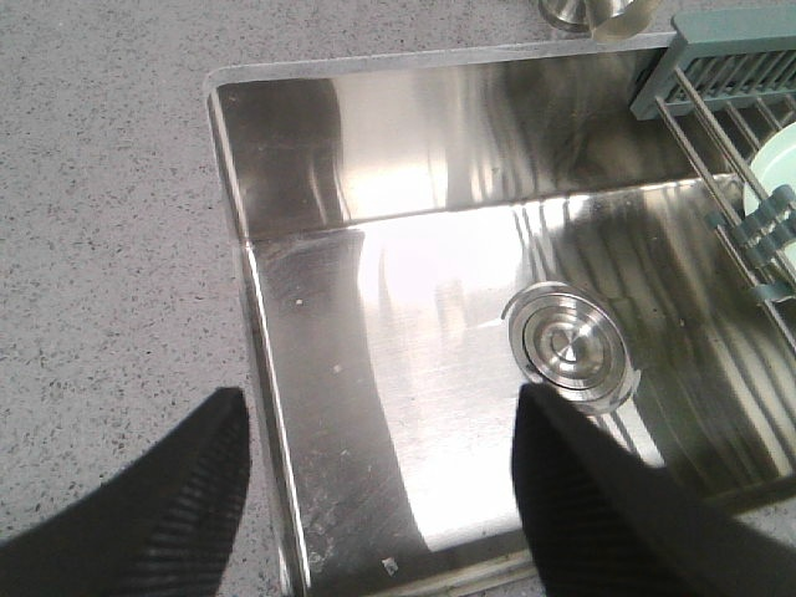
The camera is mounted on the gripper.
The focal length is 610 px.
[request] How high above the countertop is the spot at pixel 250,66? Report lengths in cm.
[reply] 0.0 cm
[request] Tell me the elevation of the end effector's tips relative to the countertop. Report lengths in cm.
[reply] 18.0 cm
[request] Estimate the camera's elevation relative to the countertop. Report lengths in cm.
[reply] 29.8 cm
